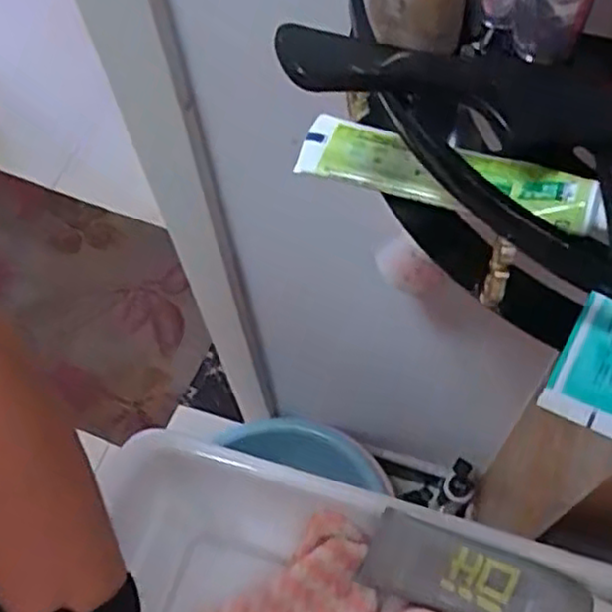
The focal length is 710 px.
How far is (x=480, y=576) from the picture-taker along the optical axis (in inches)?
16.27

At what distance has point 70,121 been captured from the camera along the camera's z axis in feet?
5.73

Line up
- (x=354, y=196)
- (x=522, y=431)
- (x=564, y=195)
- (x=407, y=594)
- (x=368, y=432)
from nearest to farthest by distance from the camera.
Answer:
(x=564, y=195)
(x=407, y=594)
(x=354, y=196)
(x=522, y=431)
(x=368, y=432)

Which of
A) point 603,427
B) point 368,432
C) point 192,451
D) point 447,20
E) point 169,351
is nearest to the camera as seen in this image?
point 603,427

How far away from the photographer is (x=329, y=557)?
1.418ft

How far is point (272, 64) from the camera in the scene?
67.0cm

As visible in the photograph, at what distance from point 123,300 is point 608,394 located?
1.22 meters

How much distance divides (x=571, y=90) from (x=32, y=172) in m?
1.61

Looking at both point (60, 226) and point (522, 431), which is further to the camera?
point (60, 226)

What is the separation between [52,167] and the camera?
69.30 inches

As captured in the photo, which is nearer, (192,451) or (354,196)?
(192,451)

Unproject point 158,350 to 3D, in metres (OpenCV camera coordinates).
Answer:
(-0.273, 0.087, 1.375)

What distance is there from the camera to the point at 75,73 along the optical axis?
5.692 ft

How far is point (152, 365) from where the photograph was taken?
1.36m

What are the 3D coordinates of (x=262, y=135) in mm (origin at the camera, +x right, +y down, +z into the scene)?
(-43, -176, 761)

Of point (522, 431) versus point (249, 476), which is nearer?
point (249, 476)

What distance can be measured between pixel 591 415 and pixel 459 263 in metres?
0.10

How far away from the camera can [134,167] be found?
1.70m

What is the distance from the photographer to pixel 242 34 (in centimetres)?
66.1

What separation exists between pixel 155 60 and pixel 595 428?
41.3 centimetres

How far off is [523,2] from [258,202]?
1.704 feet

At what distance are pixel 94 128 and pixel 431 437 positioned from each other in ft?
3.72

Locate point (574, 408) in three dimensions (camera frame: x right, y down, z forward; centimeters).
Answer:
(12.0, 4.6, 30.3)
